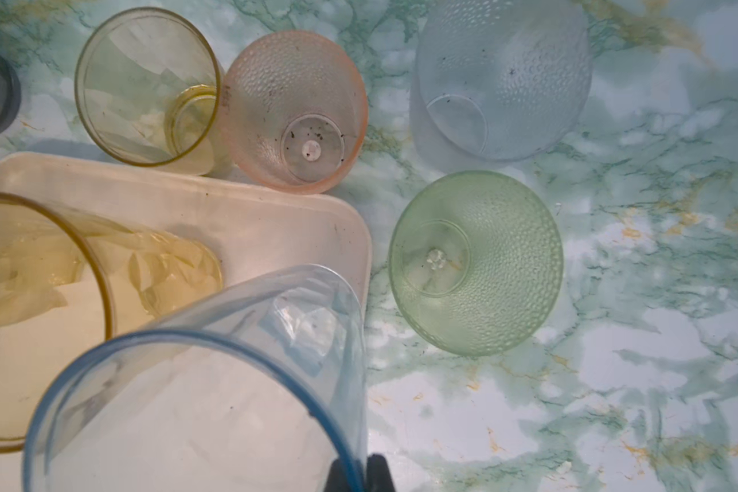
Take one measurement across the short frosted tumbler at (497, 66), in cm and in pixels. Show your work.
Physical span: about 7.6 cm
Edges: (416, 61), (591, 73)
Apparent span = sqrt((591 - 416)^2 + (73 - 61)^2) = 175 px
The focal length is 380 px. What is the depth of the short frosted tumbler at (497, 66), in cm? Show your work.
Distance = focal length * physical span / apparent span = 380 * 7.6 / 175 = 16.5 cm
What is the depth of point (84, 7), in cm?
26.9
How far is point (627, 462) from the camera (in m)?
0.27
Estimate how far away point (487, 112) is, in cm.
16.9
